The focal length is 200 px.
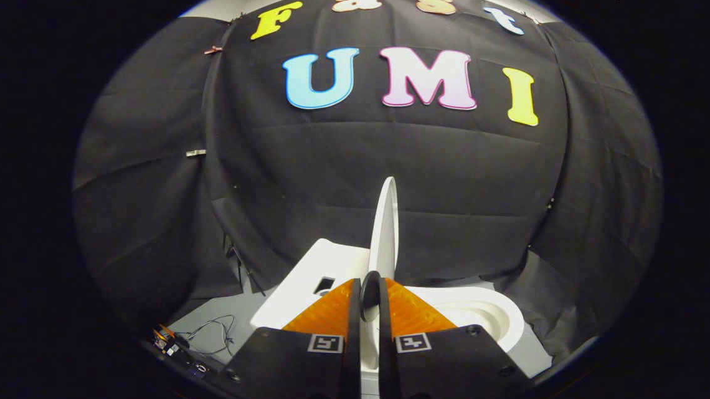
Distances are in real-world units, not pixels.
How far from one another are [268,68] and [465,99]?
90.0 cm

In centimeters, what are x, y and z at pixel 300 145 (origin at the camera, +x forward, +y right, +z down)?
(83.4, -24.4, -27.2)

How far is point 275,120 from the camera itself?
79.9 cm

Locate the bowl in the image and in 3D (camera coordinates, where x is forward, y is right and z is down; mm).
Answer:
[478, 314], at (500, 431, 487)

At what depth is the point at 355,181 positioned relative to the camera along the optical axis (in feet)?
2.832

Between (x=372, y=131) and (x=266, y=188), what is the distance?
62.2 centimetres

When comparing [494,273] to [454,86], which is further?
[494,273]

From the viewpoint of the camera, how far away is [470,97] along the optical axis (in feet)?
1.946

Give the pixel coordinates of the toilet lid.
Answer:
(385, 227)

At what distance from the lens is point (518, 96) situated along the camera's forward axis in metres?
0.515

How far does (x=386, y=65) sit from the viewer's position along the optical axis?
618 millimetres

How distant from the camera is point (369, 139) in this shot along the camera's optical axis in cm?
76.9

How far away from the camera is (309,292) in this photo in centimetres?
39.5

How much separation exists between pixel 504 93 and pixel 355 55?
2.142ft

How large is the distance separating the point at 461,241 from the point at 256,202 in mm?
1114

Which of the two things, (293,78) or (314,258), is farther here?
(293,78)

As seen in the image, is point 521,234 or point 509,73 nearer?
point 509,73

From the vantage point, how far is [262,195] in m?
0.996

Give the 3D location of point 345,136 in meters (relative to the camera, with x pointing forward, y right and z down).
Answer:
(0.782, -0.040, -0.296)
